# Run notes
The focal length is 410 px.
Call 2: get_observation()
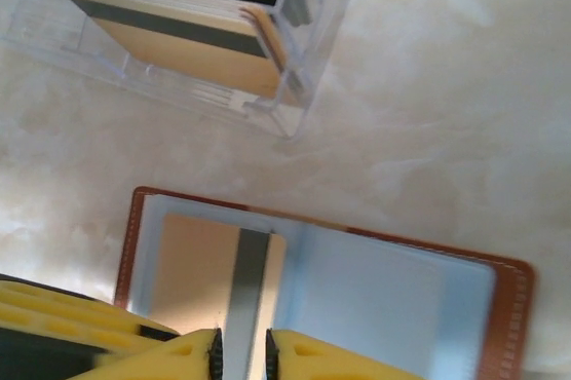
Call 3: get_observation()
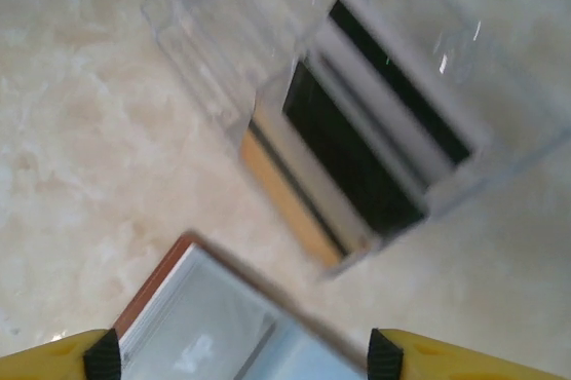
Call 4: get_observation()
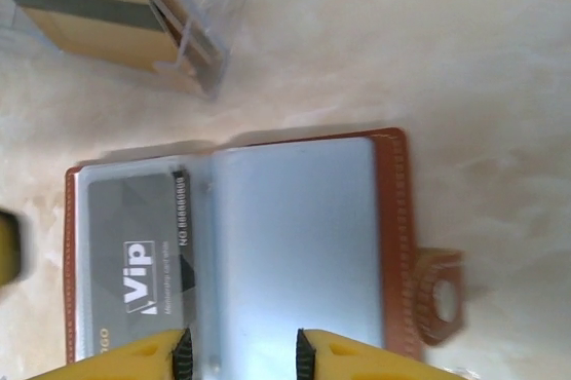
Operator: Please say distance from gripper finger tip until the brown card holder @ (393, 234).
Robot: 6.6 centimeters
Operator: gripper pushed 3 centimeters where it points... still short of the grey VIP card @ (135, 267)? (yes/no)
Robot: Yes
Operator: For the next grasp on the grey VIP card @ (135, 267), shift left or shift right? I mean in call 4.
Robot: Left
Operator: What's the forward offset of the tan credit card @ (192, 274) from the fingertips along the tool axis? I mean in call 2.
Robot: 6.6 centimeters
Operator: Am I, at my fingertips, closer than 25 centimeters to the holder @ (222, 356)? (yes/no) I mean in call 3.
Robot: Yes
